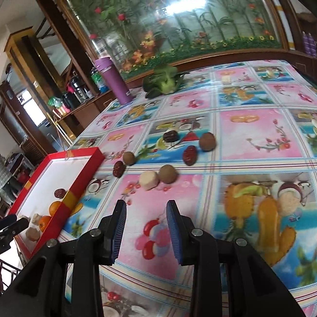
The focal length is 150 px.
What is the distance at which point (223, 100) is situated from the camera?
0.962 feet

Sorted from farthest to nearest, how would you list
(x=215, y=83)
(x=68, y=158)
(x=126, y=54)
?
(x=126, y=54)
(x=215, y=83)
(x=68, y=158)

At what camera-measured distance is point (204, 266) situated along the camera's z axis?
5.1 centimetres

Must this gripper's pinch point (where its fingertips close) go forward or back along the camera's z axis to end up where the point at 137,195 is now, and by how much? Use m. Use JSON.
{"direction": "forward", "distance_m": 0.068}

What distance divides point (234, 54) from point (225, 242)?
133.2 cm

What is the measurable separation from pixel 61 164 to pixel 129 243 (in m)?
0.339

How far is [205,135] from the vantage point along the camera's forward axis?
0.655 ft

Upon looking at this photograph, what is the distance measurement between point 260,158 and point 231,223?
0.303 feet

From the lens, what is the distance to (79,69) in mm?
1297

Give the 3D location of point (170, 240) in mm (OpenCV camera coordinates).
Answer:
(14, 81, 133)

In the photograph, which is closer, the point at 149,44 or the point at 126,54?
the point at 149,44

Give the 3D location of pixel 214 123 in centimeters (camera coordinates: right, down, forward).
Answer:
(9.9, -6.1, 24.7)

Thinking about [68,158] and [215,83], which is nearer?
[68,158]

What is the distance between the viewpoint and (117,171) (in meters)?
0.234

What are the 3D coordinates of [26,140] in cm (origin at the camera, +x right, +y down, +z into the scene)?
(-351.3, -55.1, 285.4)

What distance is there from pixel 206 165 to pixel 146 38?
4.506 ft

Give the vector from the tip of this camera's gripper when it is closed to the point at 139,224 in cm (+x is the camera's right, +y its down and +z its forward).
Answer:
(-1.1, 3.4, 3.3)

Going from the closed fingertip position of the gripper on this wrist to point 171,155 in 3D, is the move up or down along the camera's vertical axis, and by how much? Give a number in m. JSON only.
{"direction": "up", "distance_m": 0.046}

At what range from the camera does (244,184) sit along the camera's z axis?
0.146 meters

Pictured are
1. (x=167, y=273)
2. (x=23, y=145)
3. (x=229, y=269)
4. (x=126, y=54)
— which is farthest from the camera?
(x=23, y=145)

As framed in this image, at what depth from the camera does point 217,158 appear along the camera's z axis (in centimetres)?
19.1

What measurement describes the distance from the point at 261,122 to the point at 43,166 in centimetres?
57.4

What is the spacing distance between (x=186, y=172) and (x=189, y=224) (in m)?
0.111

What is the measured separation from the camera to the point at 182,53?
3.583 feet

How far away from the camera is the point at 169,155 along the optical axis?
23.2 cm

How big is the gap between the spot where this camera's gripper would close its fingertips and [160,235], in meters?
0.042

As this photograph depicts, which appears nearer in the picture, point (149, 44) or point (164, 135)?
point (164, 135)
